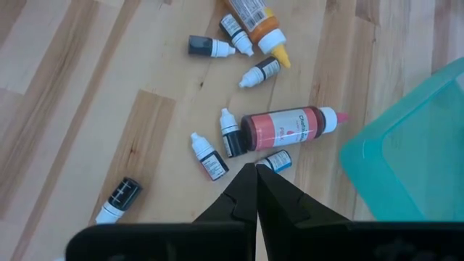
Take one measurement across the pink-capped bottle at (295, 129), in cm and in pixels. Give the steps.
Actual size ≈ 3.3 cm
Edge pixels: (292, 108), (297, 142)
Size in pixels = √((297 − 292)² + (142 − 108)²) = 34 px
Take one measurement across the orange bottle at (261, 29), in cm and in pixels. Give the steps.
Actual size ≈ 3.2 cm
Edge pixels: (250, 38), (276, 19)
Size in pixels = √((276 − 250)² + (38 − 19)²) = 32 px
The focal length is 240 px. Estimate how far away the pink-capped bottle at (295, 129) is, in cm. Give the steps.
Distance = focal length × actual size / size in pixels = 240 × 3.3 / 34 = 23.3 cm
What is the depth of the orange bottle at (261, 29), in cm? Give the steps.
Distance = focal length × actual size / size in pixels = 240 × 3.2 / 32 = 24.0 cm
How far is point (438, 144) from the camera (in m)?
0.31
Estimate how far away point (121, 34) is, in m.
0.23
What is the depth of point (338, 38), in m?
0.30
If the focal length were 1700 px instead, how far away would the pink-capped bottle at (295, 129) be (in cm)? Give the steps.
Distance = focal length × actual size / size in pixels = 1700 × 3.3 / 34 = 165.0 cm
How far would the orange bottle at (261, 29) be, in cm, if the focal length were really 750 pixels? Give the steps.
Distance = focal length × actual size / size in pixels = 750 × 3.2 / 32 = 75.0 cm
